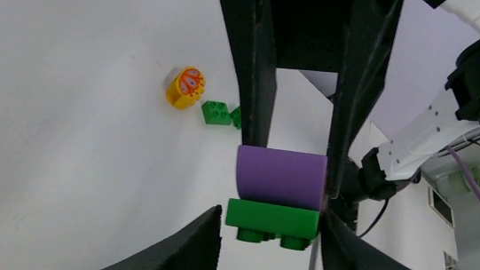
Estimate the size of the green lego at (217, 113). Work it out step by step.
Real size ≈ 4.0 cm
Edges: (202, 113), (228, 113)
Size in the image = 228 − 202 = 26 px
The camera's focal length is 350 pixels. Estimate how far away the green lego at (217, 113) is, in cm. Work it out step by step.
Depth = focal length × real size ÷ size in the image = 350 × 4.0 ÷ 26 = 53.8 cm
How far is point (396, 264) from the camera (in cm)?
8.9
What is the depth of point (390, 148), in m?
0.579
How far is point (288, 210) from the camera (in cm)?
11.5
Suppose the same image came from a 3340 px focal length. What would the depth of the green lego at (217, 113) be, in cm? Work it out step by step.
Depth = focal length × real size ÷ size in the image = 3340 × 4.0 ÷ 26 = 513.8 cm
